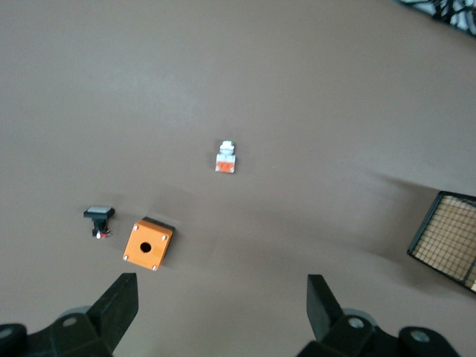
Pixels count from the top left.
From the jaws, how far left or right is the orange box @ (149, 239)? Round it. That's 17 cm left.
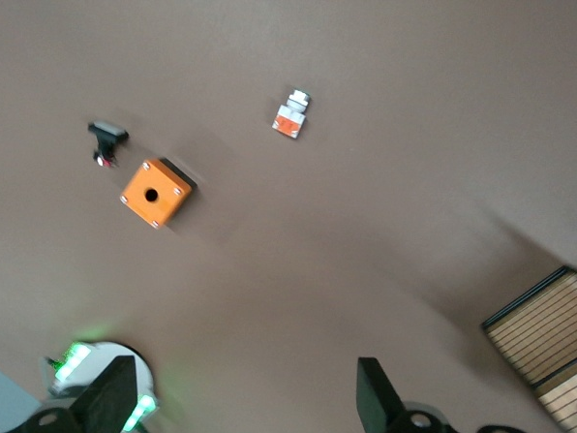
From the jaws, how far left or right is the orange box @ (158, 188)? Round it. That's 15 cm left.
